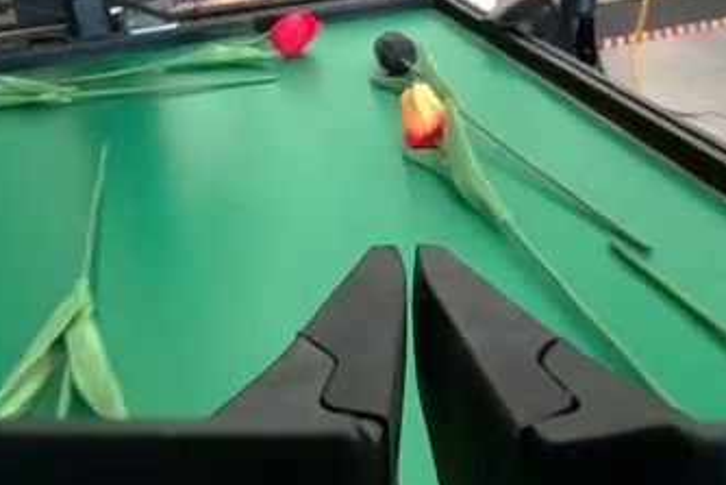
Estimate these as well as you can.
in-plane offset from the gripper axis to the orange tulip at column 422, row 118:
43 millimeters to the right / 85 millimeters down
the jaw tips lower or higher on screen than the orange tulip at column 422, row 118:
lower
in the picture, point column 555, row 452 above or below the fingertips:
below
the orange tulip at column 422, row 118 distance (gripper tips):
371 millimeters
